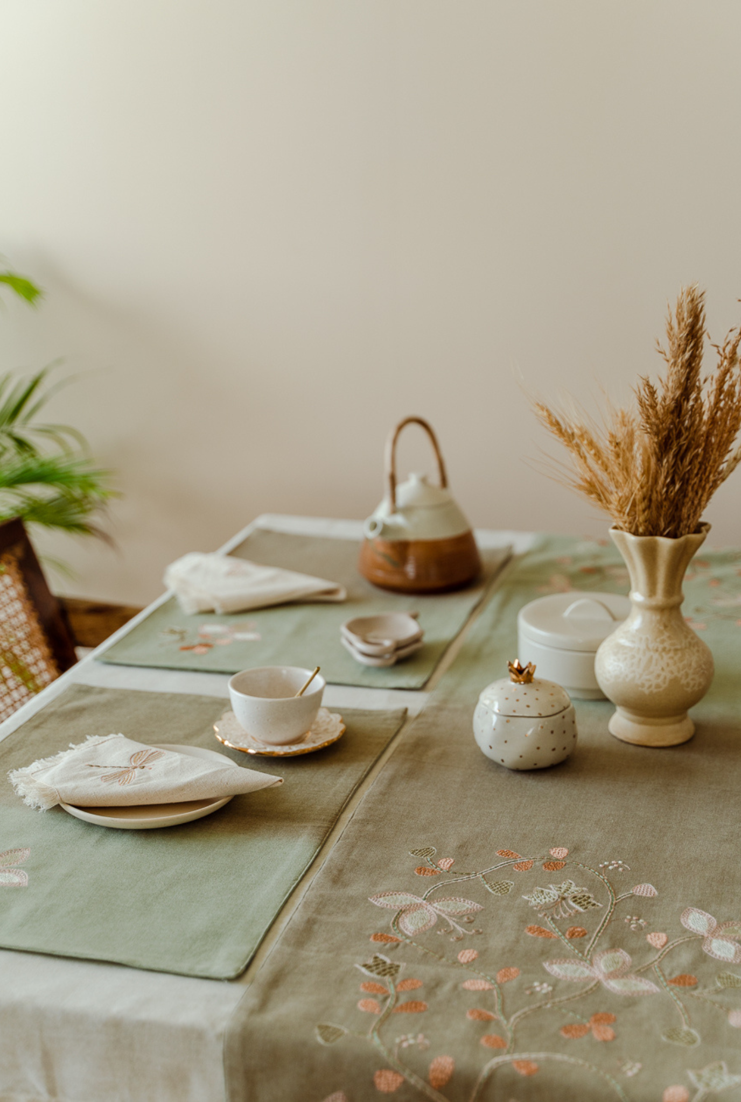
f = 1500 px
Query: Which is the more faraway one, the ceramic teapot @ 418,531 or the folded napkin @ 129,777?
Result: The ceramic teapot
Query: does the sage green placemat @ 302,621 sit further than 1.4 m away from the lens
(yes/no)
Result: Yes
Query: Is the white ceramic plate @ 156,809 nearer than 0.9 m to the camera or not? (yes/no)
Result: No
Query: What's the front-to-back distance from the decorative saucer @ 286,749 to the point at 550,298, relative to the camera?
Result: Approx. 1.20 m
